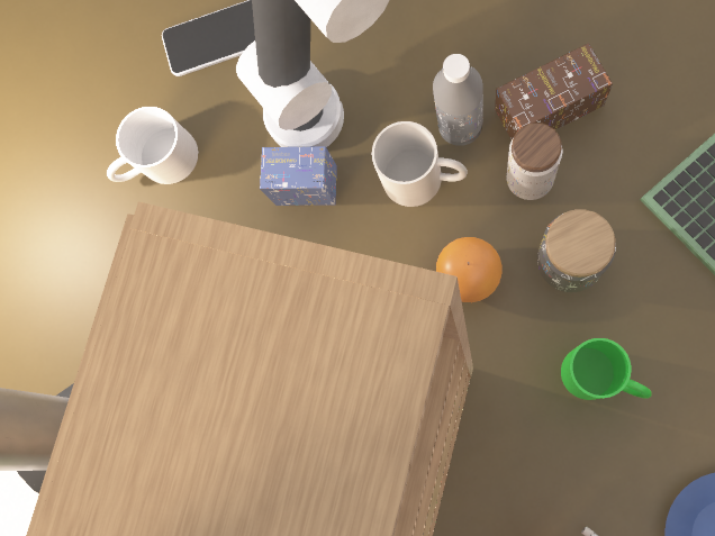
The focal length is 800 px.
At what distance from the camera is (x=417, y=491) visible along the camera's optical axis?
499 mm

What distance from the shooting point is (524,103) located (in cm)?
100.3

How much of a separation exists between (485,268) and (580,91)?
0.257 metres

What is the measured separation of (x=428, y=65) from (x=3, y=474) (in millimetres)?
799

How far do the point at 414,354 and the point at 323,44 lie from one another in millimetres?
876

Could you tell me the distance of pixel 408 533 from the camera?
0.496 metres

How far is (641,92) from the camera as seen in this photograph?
3.470ft

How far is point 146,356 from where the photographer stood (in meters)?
0.362

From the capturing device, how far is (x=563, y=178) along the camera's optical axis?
105.3cm

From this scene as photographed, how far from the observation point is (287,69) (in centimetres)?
92.1

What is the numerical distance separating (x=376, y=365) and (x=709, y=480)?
762mm

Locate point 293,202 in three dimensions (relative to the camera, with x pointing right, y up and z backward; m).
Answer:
(-0.086, 0.089, -1.089)

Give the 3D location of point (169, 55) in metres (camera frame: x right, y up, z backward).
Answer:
(-0.271, 0.306, -1.165)

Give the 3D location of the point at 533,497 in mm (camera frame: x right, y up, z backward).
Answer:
(220, -287, -986)

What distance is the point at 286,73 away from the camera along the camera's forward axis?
929 millimetres

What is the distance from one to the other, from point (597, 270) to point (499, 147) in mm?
247

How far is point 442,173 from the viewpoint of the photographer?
1049mm

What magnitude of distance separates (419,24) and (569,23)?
20.8 cm
